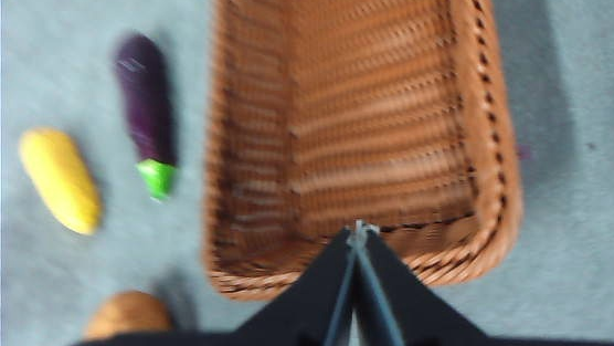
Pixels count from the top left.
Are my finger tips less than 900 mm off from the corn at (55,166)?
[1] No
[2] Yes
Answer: 2
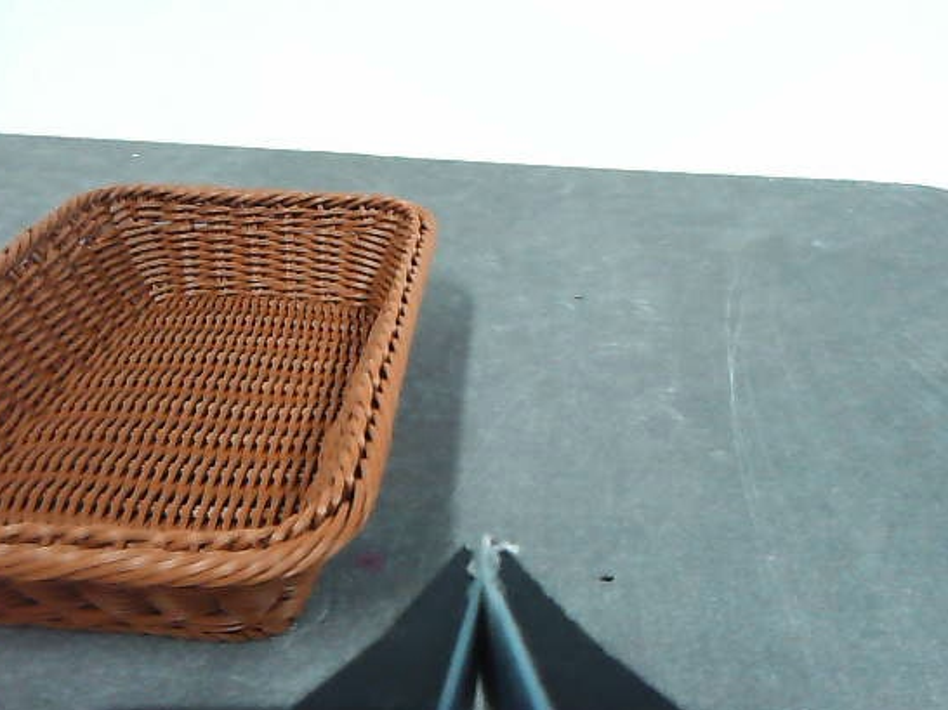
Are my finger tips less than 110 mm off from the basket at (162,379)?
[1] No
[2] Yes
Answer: 1
